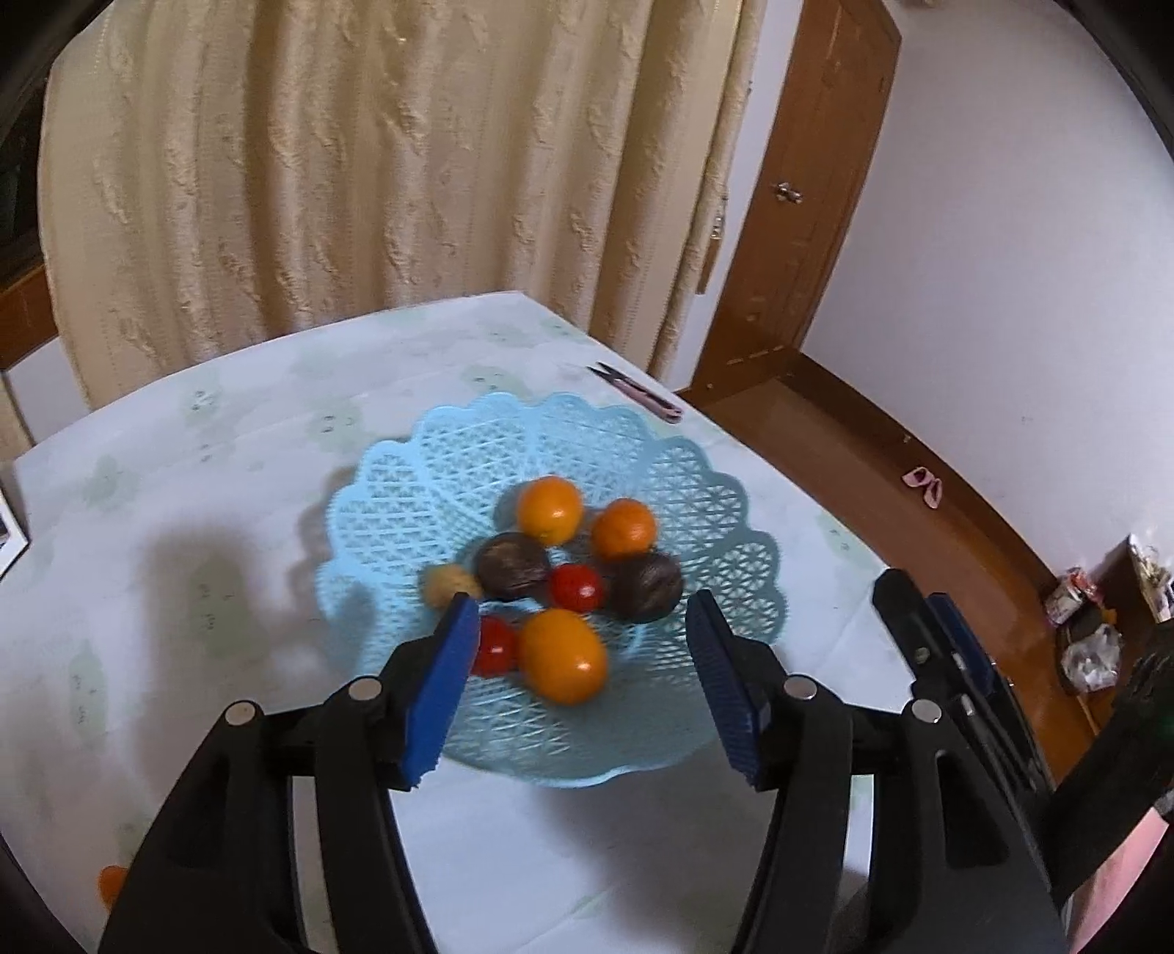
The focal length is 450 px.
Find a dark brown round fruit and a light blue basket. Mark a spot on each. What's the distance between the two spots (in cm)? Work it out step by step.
Dark brown round fruit: at (511, 564), depth ≈ 21.3 cm
Light blue basket: at (425, 498), depth ≈ 23.6 cm
Offset across the image ≈ 6.0 cm
Depth offset = 23.6 - 21.3 = 2.3 cm
Total distance = √(offset across the image² + depth offset²) = √(6.0² + 2.3²) = 6.4 cm
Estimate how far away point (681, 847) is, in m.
0.15
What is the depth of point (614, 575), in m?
0.22
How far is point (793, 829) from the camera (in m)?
0.04
